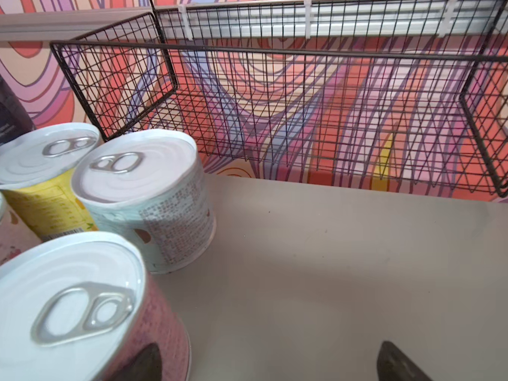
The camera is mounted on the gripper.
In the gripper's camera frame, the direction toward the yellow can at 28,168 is up.
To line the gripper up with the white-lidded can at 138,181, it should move 72 mm to the left and 36 mm up.
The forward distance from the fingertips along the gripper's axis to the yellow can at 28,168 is 101 mm.
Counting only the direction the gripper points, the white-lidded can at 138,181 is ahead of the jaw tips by 78 mm.
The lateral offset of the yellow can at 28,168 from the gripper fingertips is 153 mm to the left.
